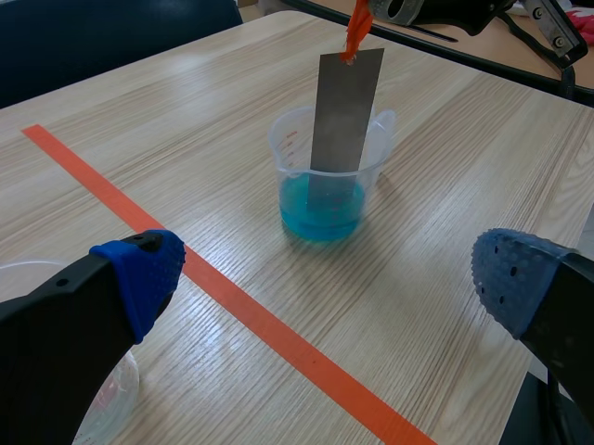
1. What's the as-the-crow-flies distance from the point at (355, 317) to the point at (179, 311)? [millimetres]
130 mm
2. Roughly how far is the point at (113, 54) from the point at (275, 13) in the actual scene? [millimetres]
317 mm
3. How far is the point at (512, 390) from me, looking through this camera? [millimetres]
239 mm
